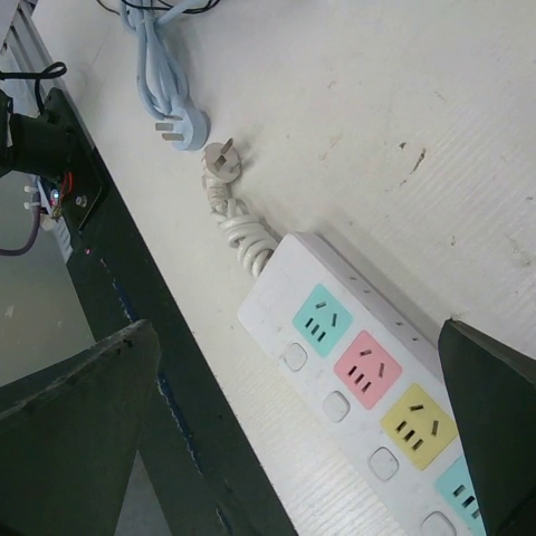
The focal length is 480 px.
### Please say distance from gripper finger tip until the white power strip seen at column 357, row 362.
5.5 inches

